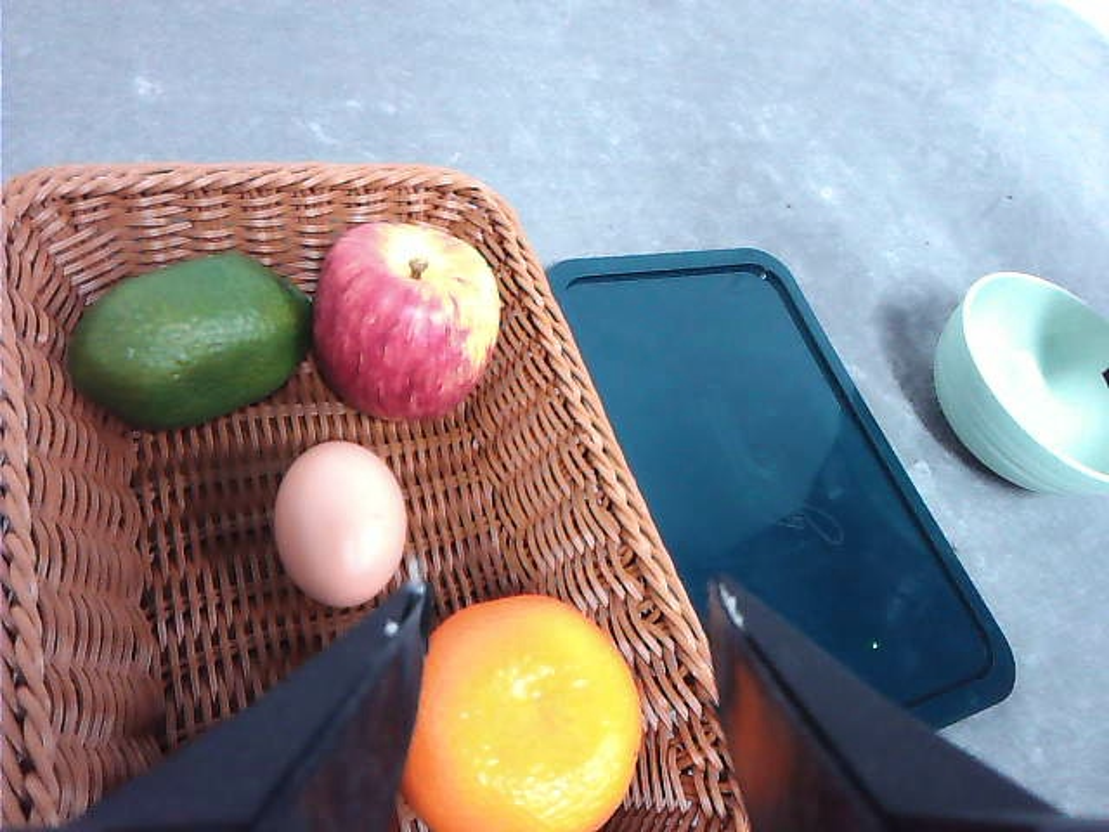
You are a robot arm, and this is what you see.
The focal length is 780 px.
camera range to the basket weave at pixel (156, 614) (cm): 26
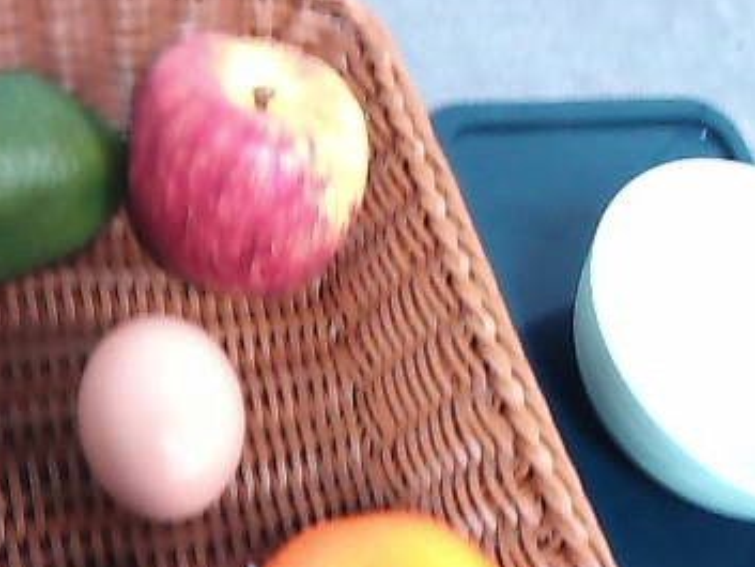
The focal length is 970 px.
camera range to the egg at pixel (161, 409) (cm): 26
